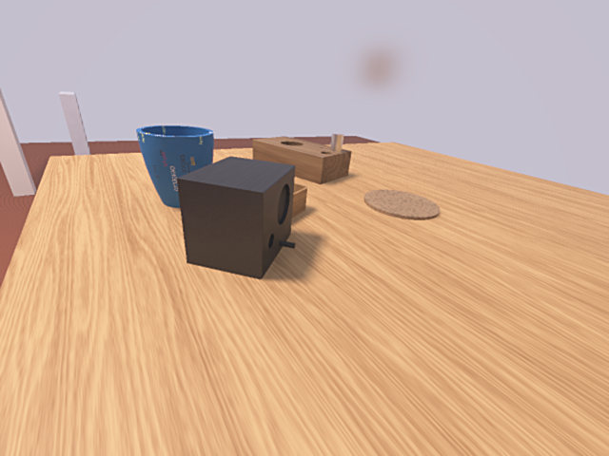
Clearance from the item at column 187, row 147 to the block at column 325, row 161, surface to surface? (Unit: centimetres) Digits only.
13.6
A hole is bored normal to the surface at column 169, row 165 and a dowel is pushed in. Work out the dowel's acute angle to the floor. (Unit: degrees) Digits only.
8
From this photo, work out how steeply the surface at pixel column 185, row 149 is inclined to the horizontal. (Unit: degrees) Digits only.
86
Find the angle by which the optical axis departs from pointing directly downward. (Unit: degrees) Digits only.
64
